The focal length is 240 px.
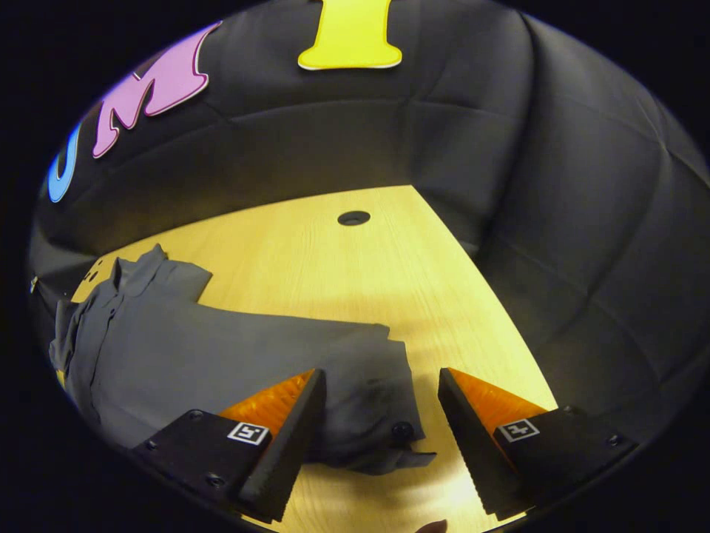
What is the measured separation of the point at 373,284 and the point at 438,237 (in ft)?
0.41

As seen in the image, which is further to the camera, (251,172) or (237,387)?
(251,172)

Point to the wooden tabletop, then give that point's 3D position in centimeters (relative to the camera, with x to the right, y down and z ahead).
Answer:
(359, 274), at (0.4, 1.0, 26.0)

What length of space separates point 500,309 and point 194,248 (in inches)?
19.25

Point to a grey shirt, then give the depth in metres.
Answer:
[196, 347], 0.194 metres

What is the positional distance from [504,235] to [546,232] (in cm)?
9.7

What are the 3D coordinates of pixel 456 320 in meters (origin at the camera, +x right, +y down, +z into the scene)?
(0.090, 0.054, 0.192)

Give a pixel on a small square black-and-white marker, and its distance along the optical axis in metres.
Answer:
(248, 433), 0.062 metres

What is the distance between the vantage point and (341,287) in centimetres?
24.6

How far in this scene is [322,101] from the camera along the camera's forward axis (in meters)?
0.30

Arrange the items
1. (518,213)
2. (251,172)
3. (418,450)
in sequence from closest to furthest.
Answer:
(418,450), (518,213), (251,172)

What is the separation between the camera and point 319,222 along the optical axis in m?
0.37

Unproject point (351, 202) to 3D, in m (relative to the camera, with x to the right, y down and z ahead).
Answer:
(-0.007, -0.133, 0.422)

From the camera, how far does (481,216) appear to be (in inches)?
17.74

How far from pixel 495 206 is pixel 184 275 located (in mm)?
576

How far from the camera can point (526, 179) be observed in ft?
1.05

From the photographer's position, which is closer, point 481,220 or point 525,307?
point 525,307

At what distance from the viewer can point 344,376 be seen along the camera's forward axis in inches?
6.34

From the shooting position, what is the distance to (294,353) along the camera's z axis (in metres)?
0.18

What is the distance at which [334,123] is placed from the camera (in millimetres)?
346
